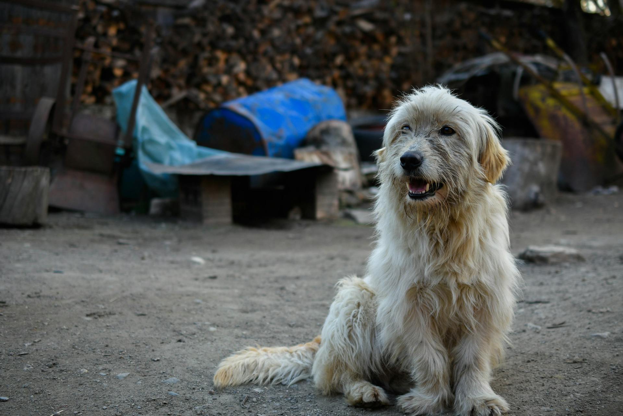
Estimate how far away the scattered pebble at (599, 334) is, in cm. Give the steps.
Edges: (590, 335), (610, 333)
True span ≈ 12.9 cm
Span in the image = sqrt((610 - 590)^2 + (335 - 333)^2) = 20 px
Focal length ≈ 520 px
Depth = focal length * true span / span in the image = 520 * 12.9 / 20 = 335.4 cm
